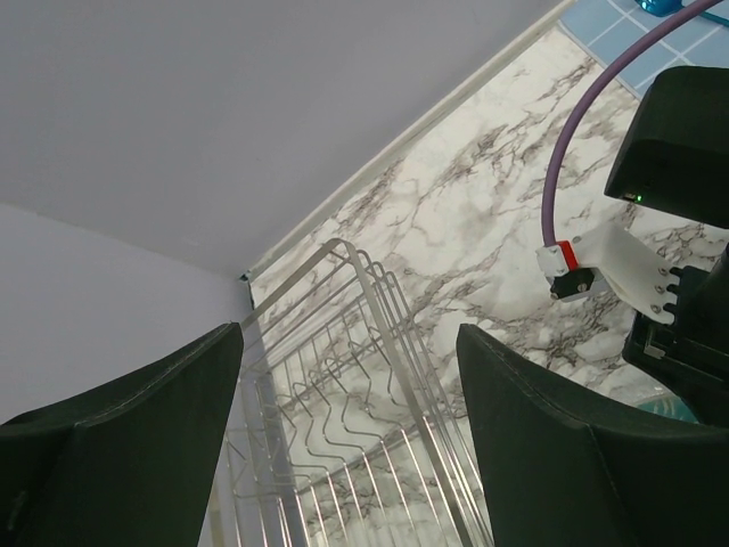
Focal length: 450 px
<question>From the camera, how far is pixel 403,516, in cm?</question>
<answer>The camera is 45.5 cm from pixel 403,516.</answer>
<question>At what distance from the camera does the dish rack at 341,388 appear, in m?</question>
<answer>Roughly 0.547 m from the viewpoint.</answer>
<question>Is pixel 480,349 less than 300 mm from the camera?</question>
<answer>yes</answer>
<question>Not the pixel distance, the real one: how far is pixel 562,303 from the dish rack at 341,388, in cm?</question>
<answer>Approximately 27.4 cm.</answer>
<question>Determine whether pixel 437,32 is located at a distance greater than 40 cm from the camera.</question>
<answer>yes</answer>
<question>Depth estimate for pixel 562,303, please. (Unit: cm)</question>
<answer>The camera is 42.1 cm from pixel 562,303.</answer>
